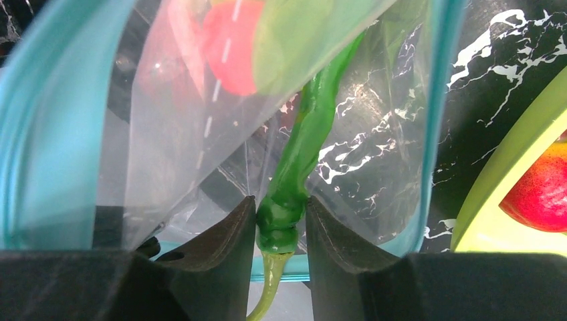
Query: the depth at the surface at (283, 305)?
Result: 0.485 m
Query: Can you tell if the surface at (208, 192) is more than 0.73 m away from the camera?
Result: No
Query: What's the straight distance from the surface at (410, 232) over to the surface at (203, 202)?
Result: 0.270 m
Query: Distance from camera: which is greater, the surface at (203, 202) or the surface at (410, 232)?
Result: The surface at (203, 202)
